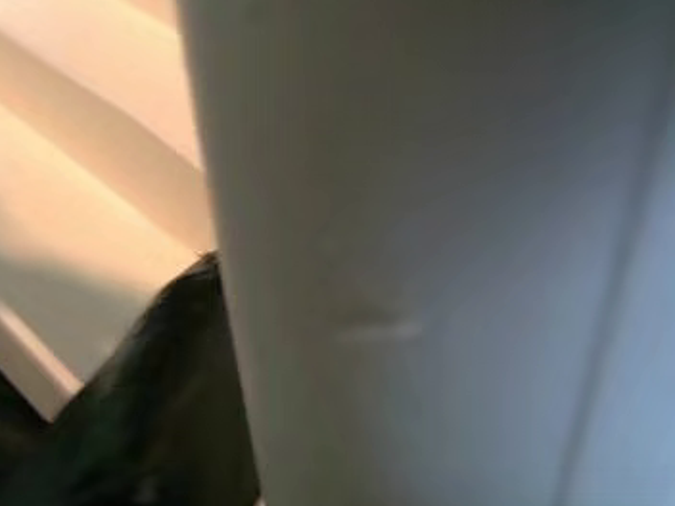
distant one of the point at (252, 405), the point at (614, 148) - the point at (252, 405)
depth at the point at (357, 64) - 0.047 m
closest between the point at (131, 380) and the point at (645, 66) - the point at (645, 66)
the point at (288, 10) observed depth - 0.048 m
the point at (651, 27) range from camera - 0.041 m
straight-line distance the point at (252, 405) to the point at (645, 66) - 0.043 m
